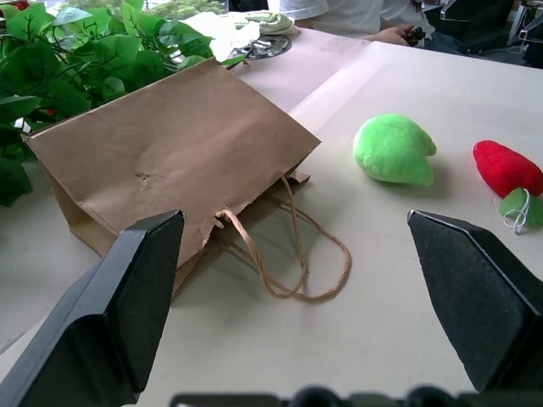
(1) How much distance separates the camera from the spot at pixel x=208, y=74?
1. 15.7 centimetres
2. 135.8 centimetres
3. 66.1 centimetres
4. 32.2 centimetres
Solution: 4
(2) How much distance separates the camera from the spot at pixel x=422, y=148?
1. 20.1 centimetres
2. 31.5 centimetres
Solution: 2
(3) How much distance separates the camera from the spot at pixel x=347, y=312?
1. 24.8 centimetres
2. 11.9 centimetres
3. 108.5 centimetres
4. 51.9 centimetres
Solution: 1
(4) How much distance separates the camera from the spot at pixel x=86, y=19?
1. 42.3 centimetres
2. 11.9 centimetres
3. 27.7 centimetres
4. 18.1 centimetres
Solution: 1
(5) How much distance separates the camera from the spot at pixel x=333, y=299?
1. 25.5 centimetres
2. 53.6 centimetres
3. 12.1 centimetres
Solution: 1
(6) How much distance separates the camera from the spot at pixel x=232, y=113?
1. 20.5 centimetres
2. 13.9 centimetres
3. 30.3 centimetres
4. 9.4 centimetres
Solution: 3
